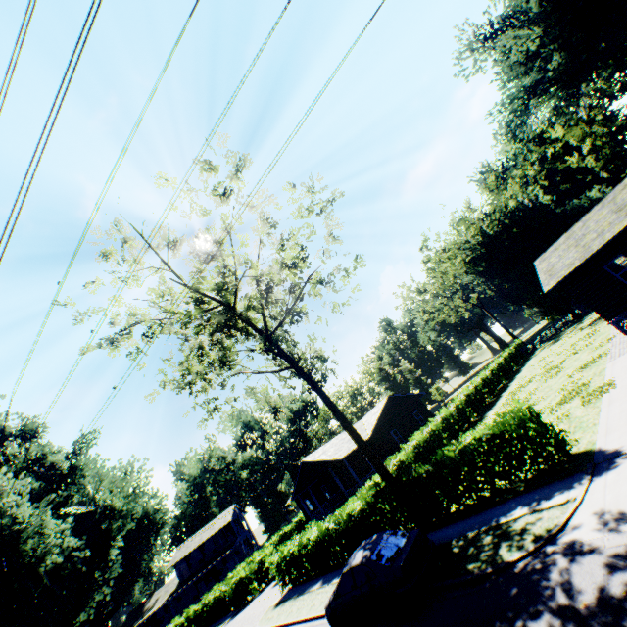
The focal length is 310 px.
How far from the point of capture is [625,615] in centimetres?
467

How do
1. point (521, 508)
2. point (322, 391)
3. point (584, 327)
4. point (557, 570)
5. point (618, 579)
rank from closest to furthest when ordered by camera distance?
point (618, 579), point (557, 570), point (521, 508), point (322, 391), point (584, 327)

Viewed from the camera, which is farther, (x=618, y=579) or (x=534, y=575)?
(x=534, y=575)

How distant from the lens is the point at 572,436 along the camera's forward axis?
11.3m

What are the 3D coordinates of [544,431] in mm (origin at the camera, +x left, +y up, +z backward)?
(-7405, -3789, -10062)

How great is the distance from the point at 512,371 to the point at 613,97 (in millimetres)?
36456

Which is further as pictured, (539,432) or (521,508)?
(539,432)

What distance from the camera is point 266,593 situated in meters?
25.9

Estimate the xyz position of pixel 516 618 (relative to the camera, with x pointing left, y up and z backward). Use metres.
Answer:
(-3.90, -5.85, -6.01)

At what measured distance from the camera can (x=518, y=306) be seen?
169 feet

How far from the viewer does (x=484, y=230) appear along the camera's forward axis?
4091 cm

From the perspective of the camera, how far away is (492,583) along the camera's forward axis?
741cm

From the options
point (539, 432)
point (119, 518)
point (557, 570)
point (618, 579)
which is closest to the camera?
point (618, 579)

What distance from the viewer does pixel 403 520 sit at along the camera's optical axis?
13.9m

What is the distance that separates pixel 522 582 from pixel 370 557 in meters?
4.28

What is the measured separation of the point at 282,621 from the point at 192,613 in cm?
2645

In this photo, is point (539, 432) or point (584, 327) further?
point (584, 327)

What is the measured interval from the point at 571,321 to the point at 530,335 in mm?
43749

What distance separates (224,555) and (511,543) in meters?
51.2

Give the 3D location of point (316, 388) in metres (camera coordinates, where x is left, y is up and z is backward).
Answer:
(-0.23, -4.94, -20.66)

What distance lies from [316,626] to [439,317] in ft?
214

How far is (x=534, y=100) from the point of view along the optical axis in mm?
34844

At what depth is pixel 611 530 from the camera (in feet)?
20.5
